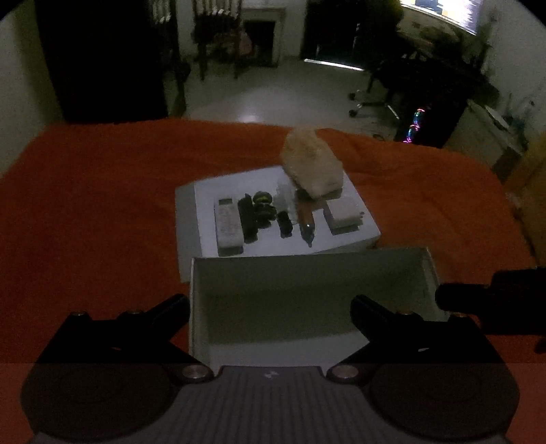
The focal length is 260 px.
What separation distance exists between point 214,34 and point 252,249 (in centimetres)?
241.5

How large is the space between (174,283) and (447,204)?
2.386 feet

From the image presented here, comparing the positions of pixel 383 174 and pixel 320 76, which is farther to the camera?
pixel 320 76

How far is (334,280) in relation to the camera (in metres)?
0.403

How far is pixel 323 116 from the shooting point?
1.671 metres

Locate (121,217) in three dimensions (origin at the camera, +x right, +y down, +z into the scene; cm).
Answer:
(-33.3, -4.1, 49.5)

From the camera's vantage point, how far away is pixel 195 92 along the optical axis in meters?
1.823

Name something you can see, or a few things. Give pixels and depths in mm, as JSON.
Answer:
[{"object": "open white box", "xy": [307, 273], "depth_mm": 374}, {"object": "white block", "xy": [345, 213], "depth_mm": 479}, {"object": "black stick", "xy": [247, 215], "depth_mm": 483}, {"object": "beige pouch", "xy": [312, 162], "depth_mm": 495}, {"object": "white remote", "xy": [228, 224], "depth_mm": 468}, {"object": "orange cloth", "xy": [85, 205], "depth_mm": 499}]

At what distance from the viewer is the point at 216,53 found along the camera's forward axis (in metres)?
1.995

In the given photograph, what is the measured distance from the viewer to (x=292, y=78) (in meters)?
2.043

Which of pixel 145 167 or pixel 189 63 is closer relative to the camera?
pixel 145 167

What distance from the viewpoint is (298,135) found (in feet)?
1.733

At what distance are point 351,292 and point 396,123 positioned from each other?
182.0 centimetres

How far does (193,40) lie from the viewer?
6.011 ft

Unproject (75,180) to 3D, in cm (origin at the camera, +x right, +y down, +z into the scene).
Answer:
(-54.3, -15.5, 53.8)

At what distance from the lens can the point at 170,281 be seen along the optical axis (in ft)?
1.413

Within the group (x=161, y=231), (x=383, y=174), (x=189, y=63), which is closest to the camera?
(x=161, y=231)

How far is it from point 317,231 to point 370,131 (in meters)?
1.475
